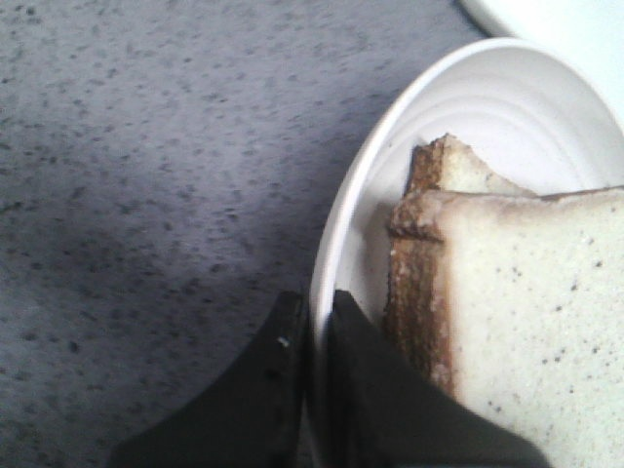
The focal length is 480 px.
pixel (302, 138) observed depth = 6.9 in
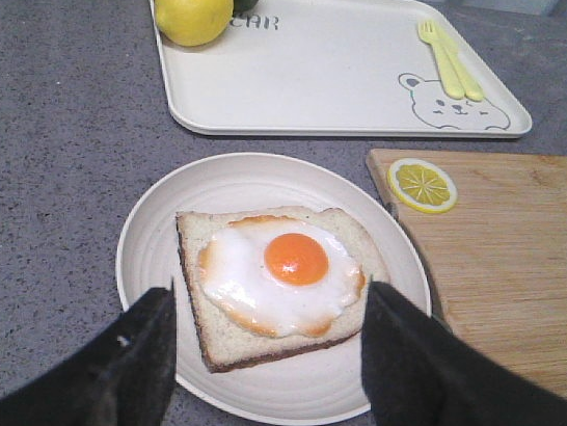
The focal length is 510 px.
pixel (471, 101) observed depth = 22.1 in
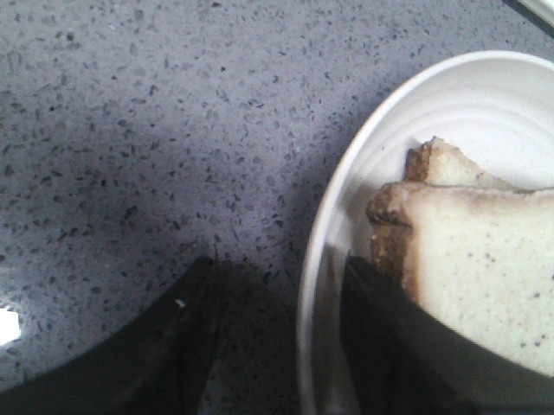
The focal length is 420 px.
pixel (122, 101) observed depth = 4.8 in
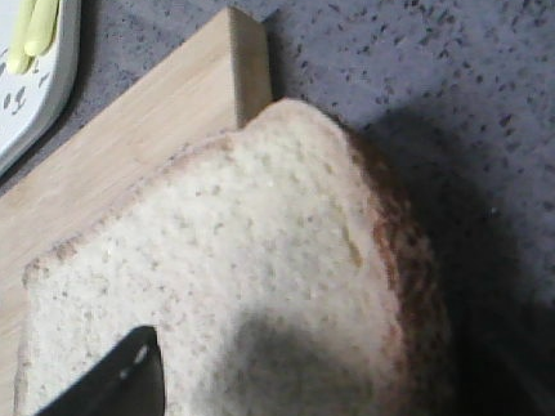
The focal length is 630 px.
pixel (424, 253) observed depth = 4.6 in
